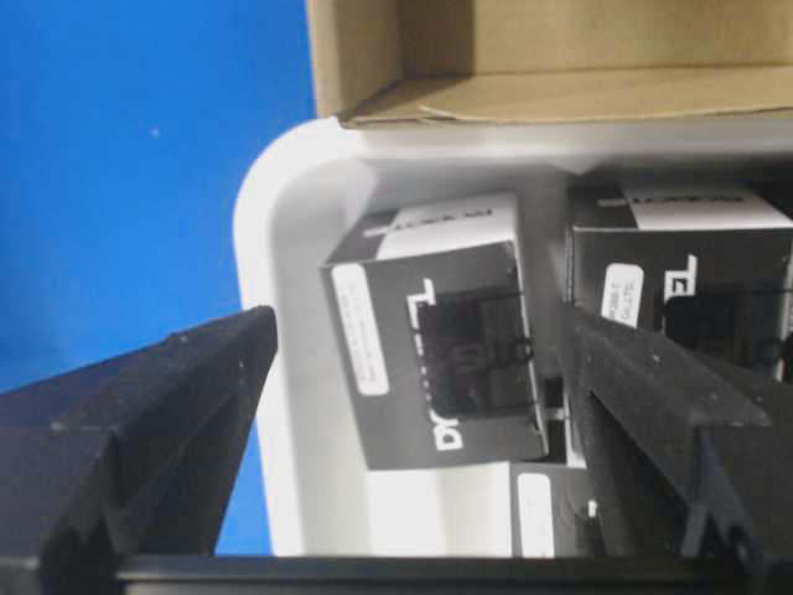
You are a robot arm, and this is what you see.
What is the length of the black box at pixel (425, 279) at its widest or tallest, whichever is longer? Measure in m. 0.072 m.
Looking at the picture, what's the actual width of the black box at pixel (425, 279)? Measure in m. 0.048 m.
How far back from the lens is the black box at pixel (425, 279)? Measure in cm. 19.5 cm.
